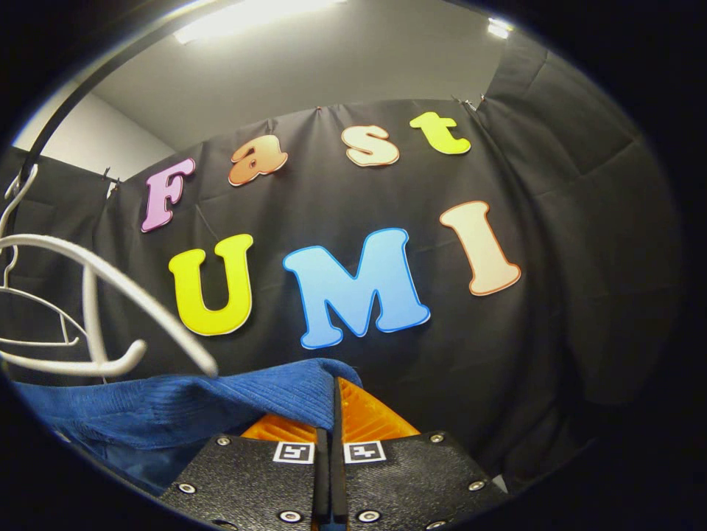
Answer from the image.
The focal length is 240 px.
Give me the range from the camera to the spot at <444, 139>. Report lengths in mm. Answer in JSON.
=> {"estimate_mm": 715}
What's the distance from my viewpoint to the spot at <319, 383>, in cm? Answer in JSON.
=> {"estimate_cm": 11.6}
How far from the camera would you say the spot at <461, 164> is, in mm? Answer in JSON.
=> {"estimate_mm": 683}
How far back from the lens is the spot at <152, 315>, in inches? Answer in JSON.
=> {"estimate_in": 22.3}
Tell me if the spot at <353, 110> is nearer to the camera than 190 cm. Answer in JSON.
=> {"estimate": true}
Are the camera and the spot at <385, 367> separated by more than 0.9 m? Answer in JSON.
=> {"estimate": false}
